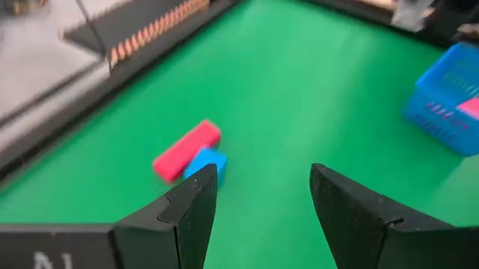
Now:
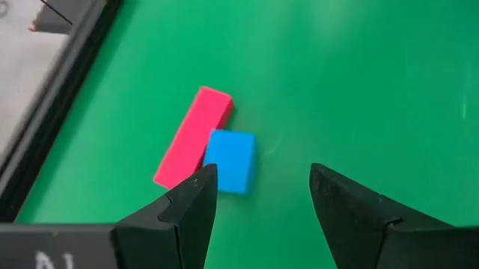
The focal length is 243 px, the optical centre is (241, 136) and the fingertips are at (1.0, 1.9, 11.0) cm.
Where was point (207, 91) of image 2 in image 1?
[207, 122]
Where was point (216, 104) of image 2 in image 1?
[210, 130]
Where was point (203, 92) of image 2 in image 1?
[204, 121]
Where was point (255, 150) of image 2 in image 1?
[226, 167]
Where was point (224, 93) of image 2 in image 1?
[218, 127]
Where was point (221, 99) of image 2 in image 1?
[215, 129]
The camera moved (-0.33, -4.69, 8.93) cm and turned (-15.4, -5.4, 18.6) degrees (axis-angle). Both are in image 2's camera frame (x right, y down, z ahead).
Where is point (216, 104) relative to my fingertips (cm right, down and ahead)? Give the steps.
Match in image 1: (210, 130)
Lens distortion: small
Corrected for the turn = (210, 130) rotated by (15.4, 5.4, -18.6) degrees = (221, 71)
Disparity in y = 71 - 104 = -33 px
Pixels from centre = 71 - 136 = -65 px
Depth = (focal length · move down - pixels from centre · move ahead) / disparity = (243 · (-4.69) - (-65) · 8.93) / (-33) = (-1139.67 - (-580.45)) / (-33) = -559.22 / (-33) = 16.9 cm
Right of the camera = (x - centre x) · depth / focal length = (216 - 241) · 16.9 / 243 = -1.7 cm
Down from the camera = (y - centre y) · depth / focal length = (104 - 136) · 16.9 / 243 = -2.2 cm
From the fingertips = (right, down, depth) - fingertips = (-1.7, -2.2, 16.9) - (1.0, 1.9, 11.0) = (-2.7, -4.1, 5.9) cm
Would closing now pinch that exact spot? no
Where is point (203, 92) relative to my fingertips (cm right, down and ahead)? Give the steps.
Match in image 1: (204, 121)
Lens distortion: small
Corrected for the turn = (204, 121) rotated by (15.4, 5.4, -18.6) degrees = (212, 64)
Disparity in y = 64 - 92 = -28 px
Pixels from centre = 64 - 136 = -72 px
Depth = (focal length · move down - pixels from centre · move ahead) / disparity = (243 · (-4.69) - (-72) · 8.93) / (-28) = (-1139.67 - (-642.96)) / (-28) = -496.71 / (-28) = 17.7 cm
Right of the camera = (x - centre x) · depth / focal length = (203 - 241) · 17.7 / 243 = -2.8 cm
Down from the camera = (y - centre y) · depth / focal length = (92 - 136) · 17.7 / 243 = -3.2 cm
From the fingertips = (right, down, depth) - fingertips = (-2.8, -3.2, 17.7) - (1.0, 1.9, 11.0) = (-3.8, -5.1, 6.7) cm
Would closing now pinch that exact spot? no
